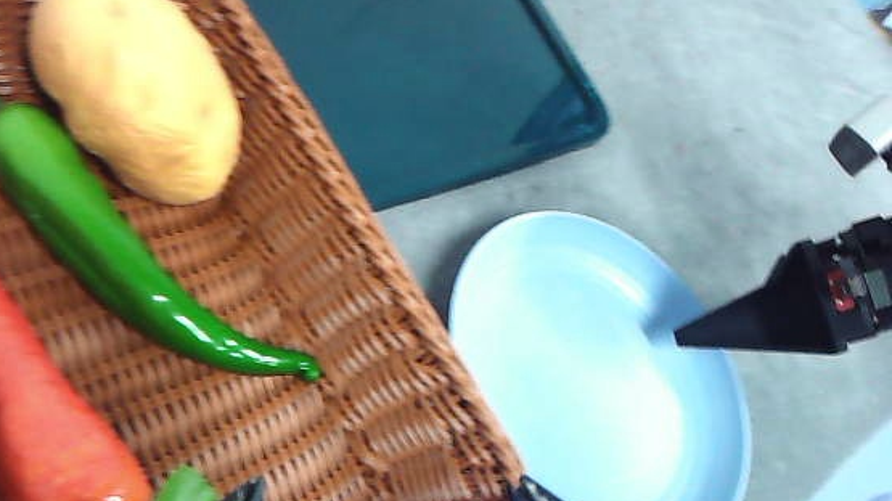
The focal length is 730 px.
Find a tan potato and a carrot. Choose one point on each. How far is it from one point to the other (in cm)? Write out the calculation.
Tan potato: pixel (137, 84), depth ≈ 27.5 cm
Carrot: pixel (8, 395), depth ≈ 24.2 cm
Difference in the image plane ≈ 11.9 cm
Depth difference = 27.5 − 24.2 = 3.3 cm
Straight-line distance = √(difference in the image plane² + depth difference²) = √(11.9² + 3.3²) = 12.3 cm
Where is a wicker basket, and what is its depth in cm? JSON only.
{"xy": [360, 453], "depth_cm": 32.9}
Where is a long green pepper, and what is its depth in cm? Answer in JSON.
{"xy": [121, 260], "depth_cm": 28.1}
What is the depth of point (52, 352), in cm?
28.6
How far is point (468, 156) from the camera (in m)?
0.441
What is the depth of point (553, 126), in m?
0.490
